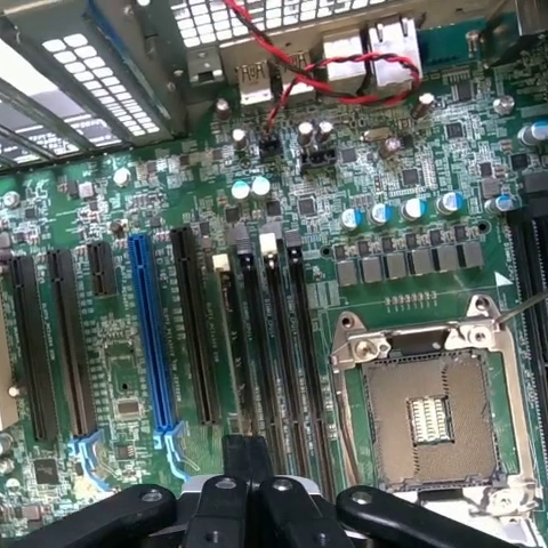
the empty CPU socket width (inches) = 2
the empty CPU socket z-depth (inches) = 8
